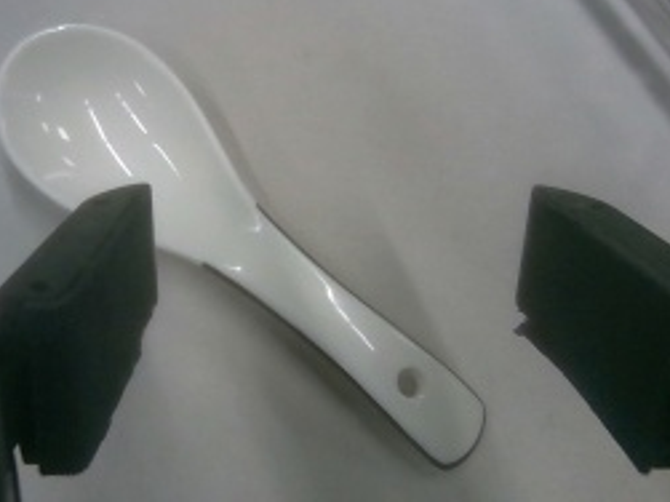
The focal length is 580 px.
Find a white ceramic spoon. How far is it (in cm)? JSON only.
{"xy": [214, 222], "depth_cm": 14.0}
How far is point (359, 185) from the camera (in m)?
0.15
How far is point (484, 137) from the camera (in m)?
0.15
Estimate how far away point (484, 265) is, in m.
0.14
